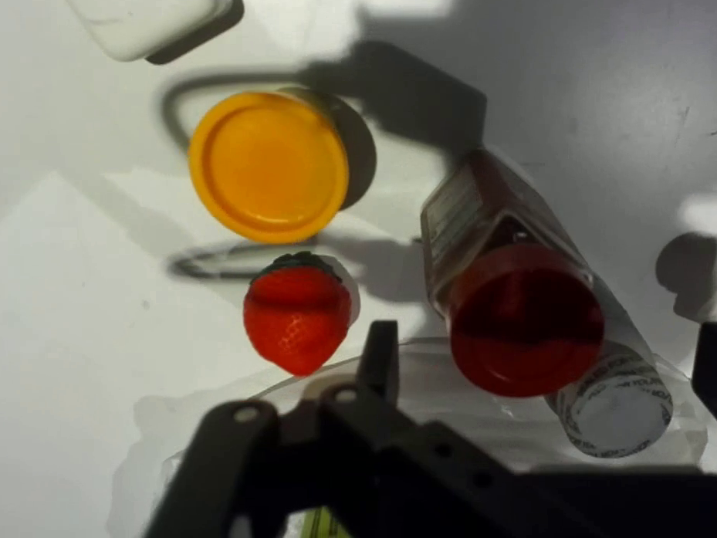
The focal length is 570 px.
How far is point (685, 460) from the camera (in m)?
0.29
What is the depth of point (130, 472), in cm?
31.5
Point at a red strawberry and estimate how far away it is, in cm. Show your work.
Pixel: (297, 299)
Endpoints: (258, 352), (334, 275)
Apparent size = √((334 - 258)² + (352 - 275)²) = 108 px
Physical size ≈ 4.4 cm
Distance = focal length · physical size / apparent size = 570 · 4.4 / 108 = 23.2 cm
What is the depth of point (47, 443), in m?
0.30
